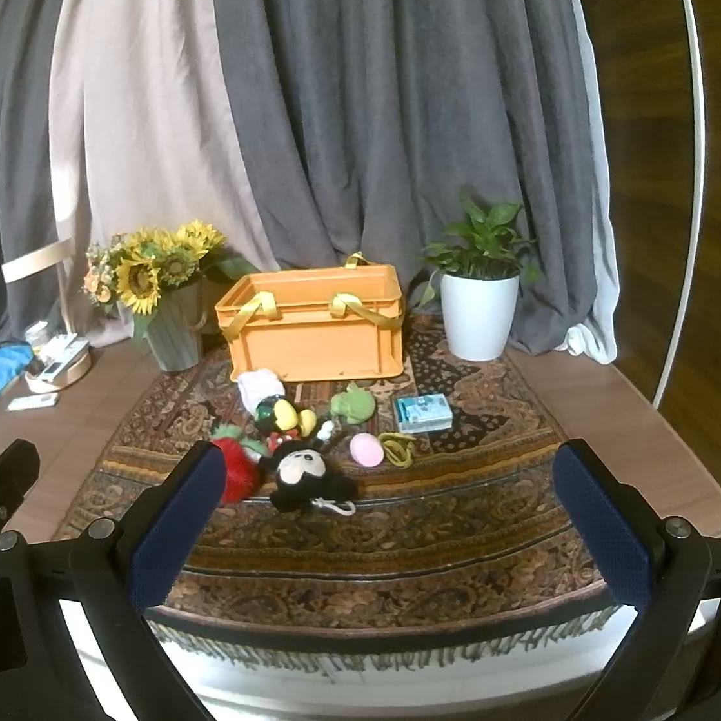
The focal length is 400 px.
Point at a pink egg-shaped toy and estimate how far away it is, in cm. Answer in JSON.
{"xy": [367, 451], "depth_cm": 45.4}
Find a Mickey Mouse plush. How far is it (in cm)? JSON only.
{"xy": [306, 480], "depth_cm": 38.4}
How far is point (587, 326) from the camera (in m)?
0.691
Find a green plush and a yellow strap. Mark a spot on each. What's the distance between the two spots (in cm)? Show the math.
Green plush: pixel (356, 405), depth ≈ 54.2 cm
Yellow strap: pixel (263, 300), depth ≈ 57.6 cm
Difference across the image ≈ 20.7 cm
Depth difference = 57.6 − 54.2 = 3.4 cm
Straight-line distance = √(difference across the image² + depth difference²) = √(20.7² + 3.4²) = 21.0 cm
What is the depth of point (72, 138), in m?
0.610
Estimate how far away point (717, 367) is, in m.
0.385
